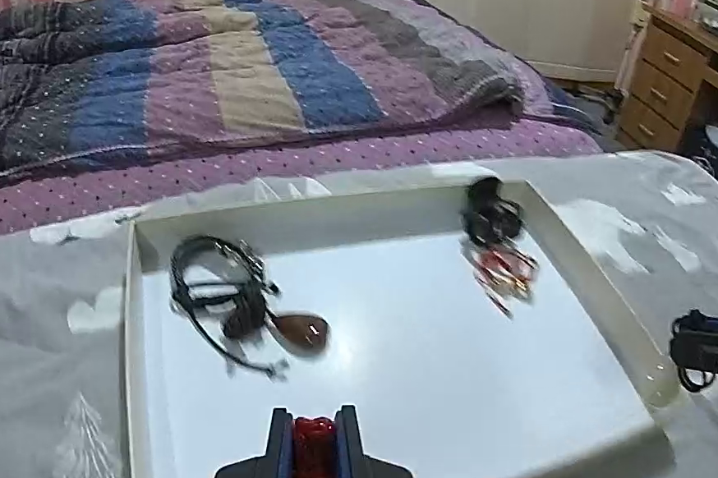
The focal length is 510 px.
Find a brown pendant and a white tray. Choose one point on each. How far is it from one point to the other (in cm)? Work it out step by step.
Brown pendant: at (301, 329), depth ≈ 31.9 cm
White tray: at (487, 404), depth ≈ 29.5 cm
Gap across the image ≈ 12.3 cm
Depth gap = 31.9 − 29.5 = 2.4 cm
Total distance = √(gap across the image² + depth gap²) = √(12.3² + 2.4²) = 12.5 cm
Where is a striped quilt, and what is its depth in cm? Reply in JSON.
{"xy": [232, 55], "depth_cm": 121.3}
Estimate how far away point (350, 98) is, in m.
1.02
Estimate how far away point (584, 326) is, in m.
0.34
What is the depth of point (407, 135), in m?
1.02
